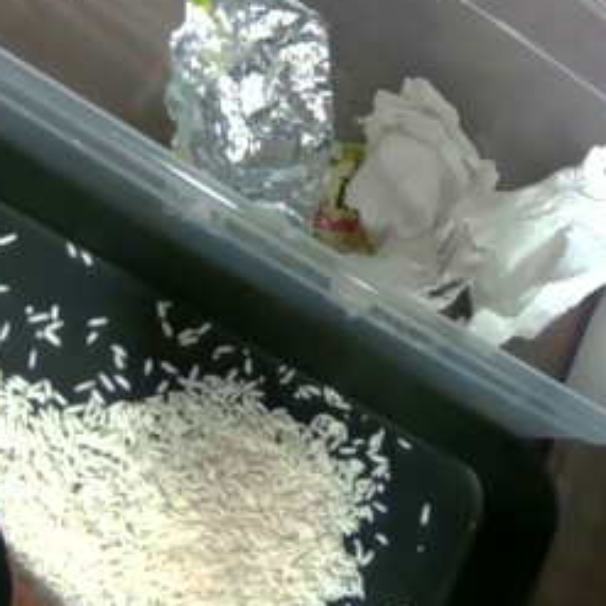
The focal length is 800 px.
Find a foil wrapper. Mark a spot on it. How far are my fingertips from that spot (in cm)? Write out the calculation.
Where the fingertips would meet: at (355, 551), depth ≈ 9.5 cm
Foil wrapper: at (251, 38), depth ≈ 28.5 cm
Ahead = object depth - fingertip depth = 28.5 - 9.5 = 19.0 cm
Right of the fingertips ≈ -3.9 cm
Down from the fingertips ≈ -11.6 cm
Straight-line distance = √(ahead² + right² + down²) = √(19.0² + (-3.9)² + (-11.6)²) = 22.6 cm
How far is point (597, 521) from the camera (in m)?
0.328
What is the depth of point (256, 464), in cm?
28.7
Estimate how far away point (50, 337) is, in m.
0.275
